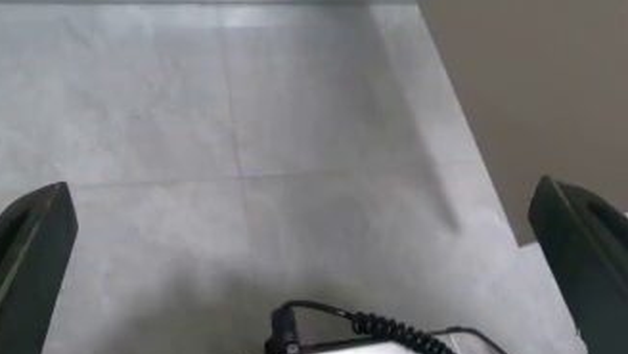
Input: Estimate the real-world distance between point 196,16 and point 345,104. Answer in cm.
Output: 25.4 cm
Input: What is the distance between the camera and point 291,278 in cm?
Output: 84.7 cm
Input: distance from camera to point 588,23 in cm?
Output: 66.5 cm
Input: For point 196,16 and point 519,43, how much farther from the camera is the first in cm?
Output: 16.6 cm
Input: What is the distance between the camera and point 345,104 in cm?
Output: 95.7 cm
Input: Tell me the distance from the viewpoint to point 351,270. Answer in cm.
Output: 87.8 cm
